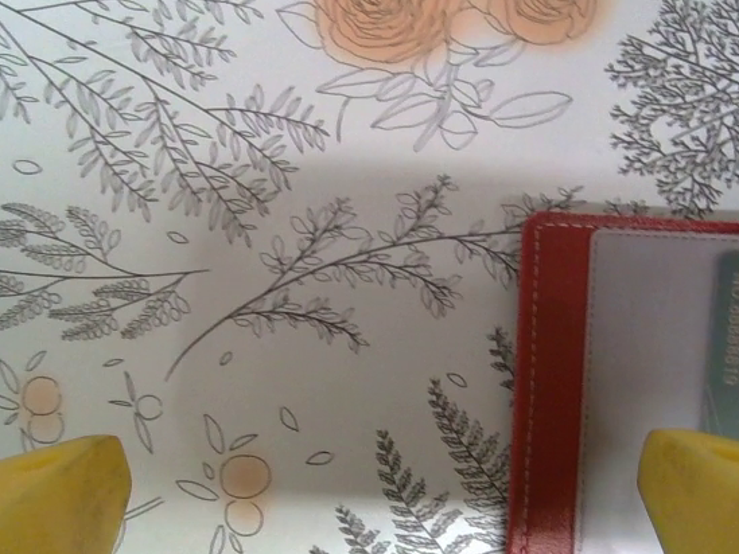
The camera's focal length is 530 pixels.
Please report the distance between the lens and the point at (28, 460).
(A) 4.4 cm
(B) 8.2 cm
(B) 8.2 cm
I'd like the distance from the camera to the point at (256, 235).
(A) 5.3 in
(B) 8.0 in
(A) 5.3 in
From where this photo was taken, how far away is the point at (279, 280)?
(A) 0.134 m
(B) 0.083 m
(A) 0.134 m
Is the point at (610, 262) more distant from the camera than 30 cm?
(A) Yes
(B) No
(B) No
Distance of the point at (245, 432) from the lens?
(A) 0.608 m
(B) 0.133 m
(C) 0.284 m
(B) 0.133 m
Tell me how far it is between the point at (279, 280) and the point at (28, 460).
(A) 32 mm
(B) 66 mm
(B) 66 mm
